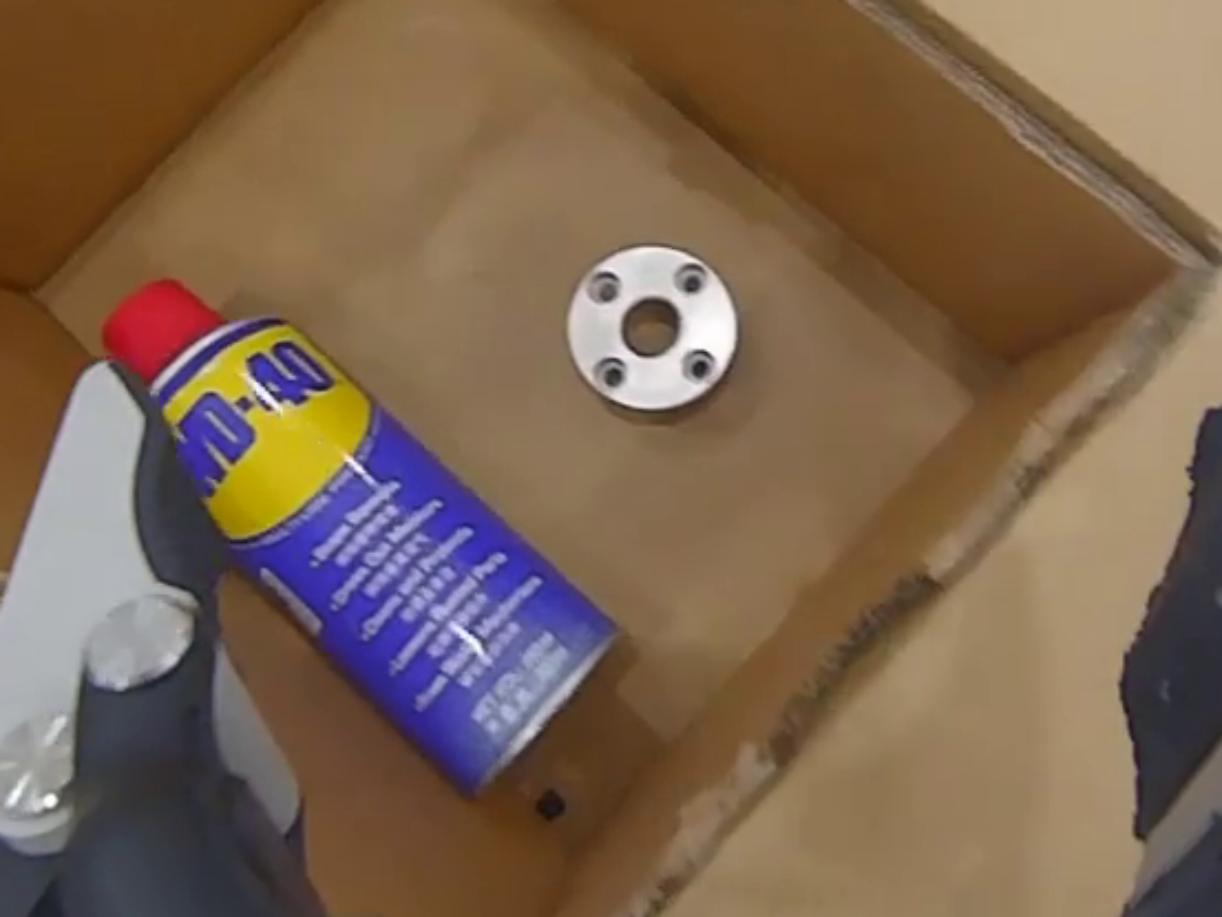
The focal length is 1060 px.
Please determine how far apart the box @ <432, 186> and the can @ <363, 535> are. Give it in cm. 14.2 centimetres
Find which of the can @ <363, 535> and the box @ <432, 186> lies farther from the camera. The box
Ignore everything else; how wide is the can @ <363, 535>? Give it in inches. 2.4 inches
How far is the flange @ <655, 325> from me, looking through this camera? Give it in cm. 37.2 centimetres
